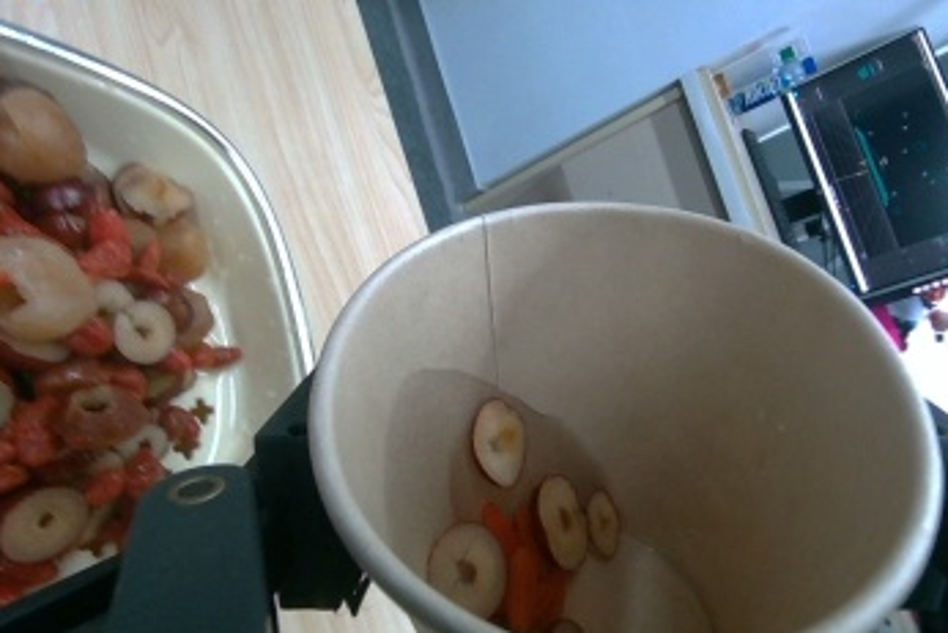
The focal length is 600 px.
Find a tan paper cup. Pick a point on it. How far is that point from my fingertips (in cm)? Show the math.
Where the fingertips would meet: at (582, 363), depth: about 11.2 cm
Tan paper cup: at (691, 363), depth: about 11.1 cm
Ahead = object depth - fingertip depth = 11.1 - 11.2 = -0.1 cm
Right of the fingertips: about 2.0 cm
Down from the fingertips: about 0.0 cm
Straight-line distance = sqrt(ahead^2 + right^2 + down^2) = sqrt((-0.1)^2 + 2.0^2 + 0.0^2) = 2.0 cm
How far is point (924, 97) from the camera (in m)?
1.467
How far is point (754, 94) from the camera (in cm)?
140.4
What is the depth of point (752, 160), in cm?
147.3
